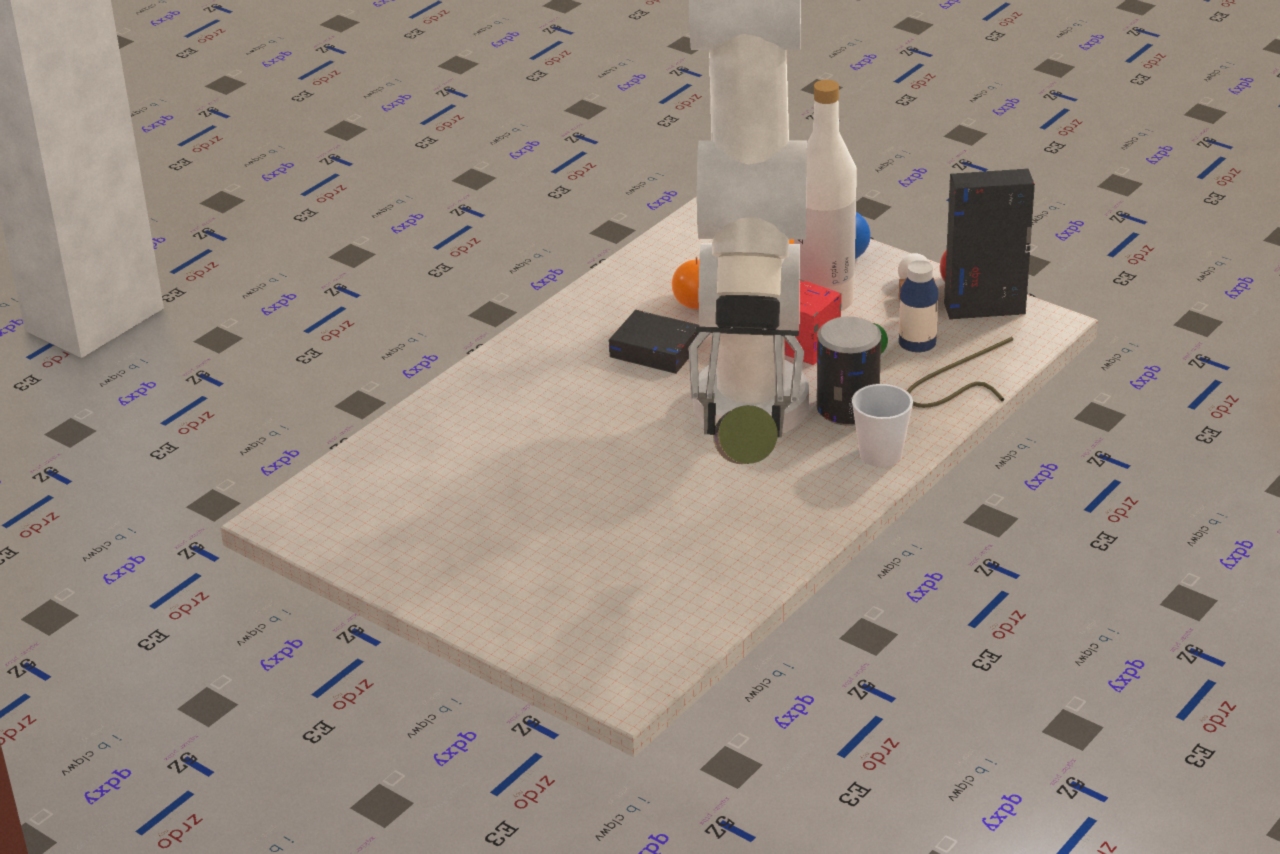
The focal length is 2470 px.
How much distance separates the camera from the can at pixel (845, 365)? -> 2.85m
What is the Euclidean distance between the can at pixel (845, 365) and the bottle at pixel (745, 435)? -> 0.37m
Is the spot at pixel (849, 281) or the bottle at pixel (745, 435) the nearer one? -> The bottle at pixel (745, 435)
